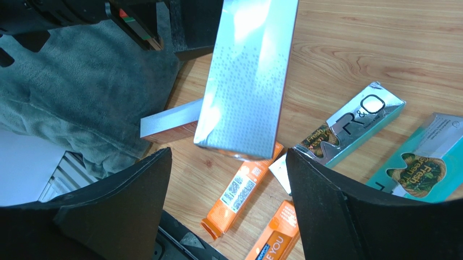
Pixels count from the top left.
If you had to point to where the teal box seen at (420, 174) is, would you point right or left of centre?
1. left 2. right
2

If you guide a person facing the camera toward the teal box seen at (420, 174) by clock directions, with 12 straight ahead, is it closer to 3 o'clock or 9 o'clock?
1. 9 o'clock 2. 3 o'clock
1

